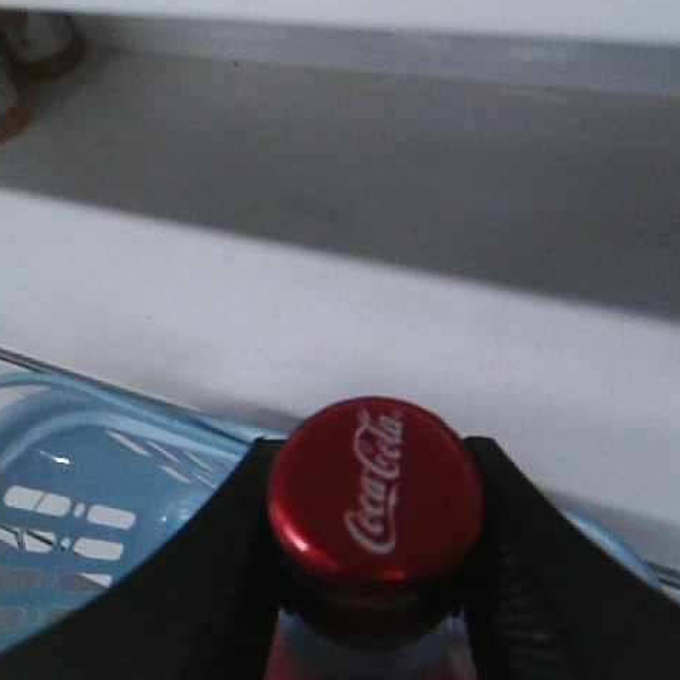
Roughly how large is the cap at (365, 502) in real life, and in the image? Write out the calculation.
Physical span ≈ 2.6 cm
Endpoints: (280, 545), (467, 451)
Span in pixels = √((467 − 280)² + (545 − 451)²) = 209 px
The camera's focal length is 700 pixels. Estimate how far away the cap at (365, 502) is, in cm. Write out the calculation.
Distance from the camera = focal length × physical span / span in pixels = 700 × 2.6 / 209 = 8.7 cm
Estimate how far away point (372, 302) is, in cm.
44.3
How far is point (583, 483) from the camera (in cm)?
34.1
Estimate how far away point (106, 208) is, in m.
0.561
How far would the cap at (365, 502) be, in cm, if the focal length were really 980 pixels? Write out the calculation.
Distance from the camera = focal length × physical span / span in pixels = 980 × 2.6 / 209 = 12.2 cm
